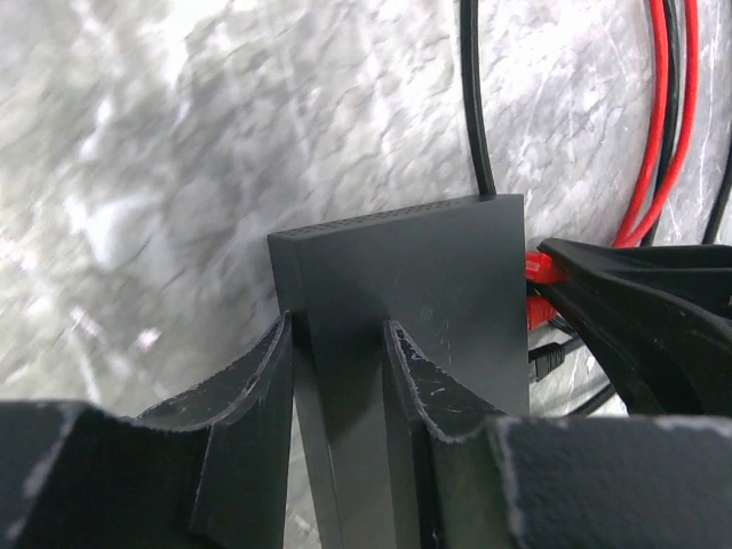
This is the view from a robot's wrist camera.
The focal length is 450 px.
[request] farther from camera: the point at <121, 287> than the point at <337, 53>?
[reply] no
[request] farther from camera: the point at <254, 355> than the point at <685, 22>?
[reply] no
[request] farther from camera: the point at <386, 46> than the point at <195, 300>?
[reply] yes
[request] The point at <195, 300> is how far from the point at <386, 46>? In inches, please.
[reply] 4.5
